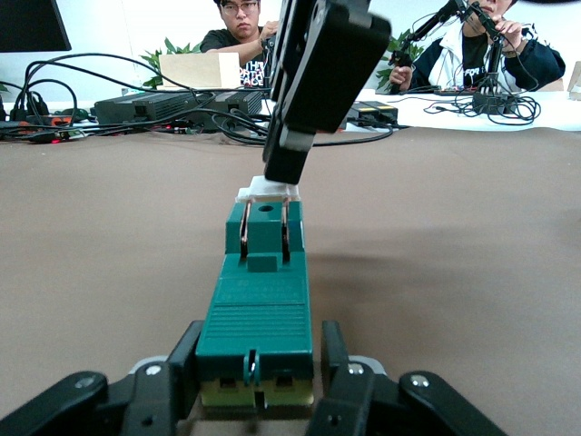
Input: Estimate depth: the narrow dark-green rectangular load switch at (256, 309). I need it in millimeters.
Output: 146
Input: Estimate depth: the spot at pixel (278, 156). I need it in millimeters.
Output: 206
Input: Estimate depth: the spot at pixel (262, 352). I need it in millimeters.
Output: 125
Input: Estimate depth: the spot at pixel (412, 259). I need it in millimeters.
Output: 234
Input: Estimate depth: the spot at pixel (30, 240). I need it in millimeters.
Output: 274
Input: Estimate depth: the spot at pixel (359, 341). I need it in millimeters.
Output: 169
